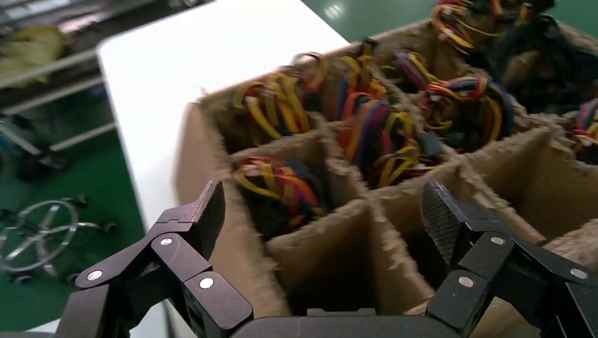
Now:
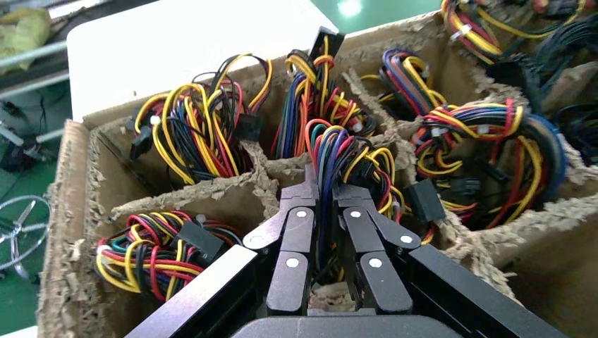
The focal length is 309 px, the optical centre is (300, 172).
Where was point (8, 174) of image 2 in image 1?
[25, 183]
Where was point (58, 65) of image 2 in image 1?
[75, 76]
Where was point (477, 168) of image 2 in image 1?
[462, 125]
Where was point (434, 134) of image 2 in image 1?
[433, 99]
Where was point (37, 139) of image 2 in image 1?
[52, 148]
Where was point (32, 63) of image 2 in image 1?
[51, 75]
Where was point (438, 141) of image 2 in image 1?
[436, 104]
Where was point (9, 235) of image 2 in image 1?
[36, 237]
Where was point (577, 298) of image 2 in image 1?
[532, 206]
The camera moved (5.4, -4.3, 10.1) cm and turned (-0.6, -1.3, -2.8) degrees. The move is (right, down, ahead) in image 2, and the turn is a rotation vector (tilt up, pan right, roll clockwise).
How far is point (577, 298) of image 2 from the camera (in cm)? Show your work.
Match in image 1: (532, 206)
Lens distortion: small
Corrected for the turn = (532, 206) rotated by (0.6, 1.3, 2.8) degrees = (541, 215)
Shift in y = 215 - 298 = -83 px
Pixels from centre = 215 - 172 = 43 px
Depth = (focal length · move down - pixels from centre · move ahead) / shift = (309 · (-4.3) - 43 · 10.1) / (-83) = (-1328.7 - 434.3) / (-83) = -1763 / (-83) = 21.2 cm
